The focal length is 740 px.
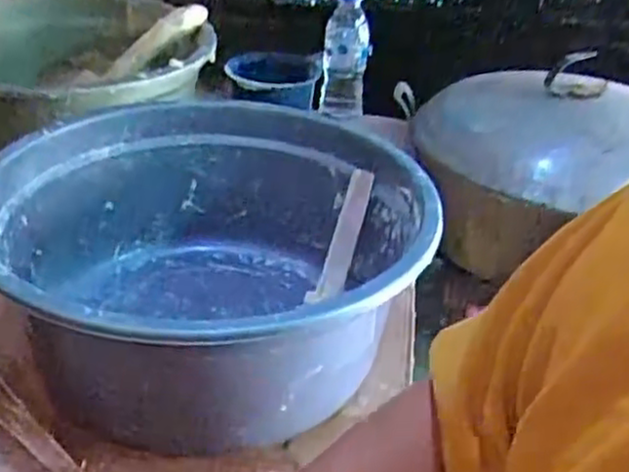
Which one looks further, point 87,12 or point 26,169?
point 87,12

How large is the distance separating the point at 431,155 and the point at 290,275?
289 mm

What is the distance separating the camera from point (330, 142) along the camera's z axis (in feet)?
2.69

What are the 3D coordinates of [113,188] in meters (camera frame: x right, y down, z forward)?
(-0.232, -0.055, 0.837)

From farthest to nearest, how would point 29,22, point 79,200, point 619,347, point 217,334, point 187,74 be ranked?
point 29,22
point 187,74
point 79,200
point 217,334
point 619,347

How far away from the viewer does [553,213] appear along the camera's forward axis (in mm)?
1019

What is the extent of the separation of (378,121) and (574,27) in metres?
1.32

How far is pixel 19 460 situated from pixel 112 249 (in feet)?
0.99

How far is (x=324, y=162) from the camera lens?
83.4cm

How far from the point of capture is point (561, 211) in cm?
101.1

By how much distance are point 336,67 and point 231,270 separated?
0.42 m

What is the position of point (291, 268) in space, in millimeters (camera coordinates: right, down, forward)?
(-29, 39, 879)

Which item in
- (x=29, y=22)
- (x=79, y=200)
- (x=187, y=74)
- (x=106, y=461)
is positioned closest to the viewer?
(x=106, y=461)

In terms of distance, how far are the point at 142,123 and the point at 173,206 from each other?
10.6cm

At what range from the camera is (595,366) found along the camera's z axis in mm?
288

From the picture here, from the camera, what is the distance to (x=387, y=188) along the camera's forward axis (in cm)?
75.3

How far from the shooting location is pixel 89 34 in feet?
3.82

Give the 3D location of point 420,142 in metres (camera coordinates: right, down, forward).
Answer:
(0.145, -0.128, 1.036)

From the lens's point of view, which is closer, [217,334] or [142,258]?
[217,334]

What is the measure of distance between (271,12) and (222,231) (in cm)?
140.5

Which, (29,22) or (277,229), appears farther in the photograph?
(29,22)

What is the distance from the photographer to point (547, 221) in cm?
102.5

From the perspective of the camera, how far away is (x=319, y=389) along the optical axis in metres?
0.62
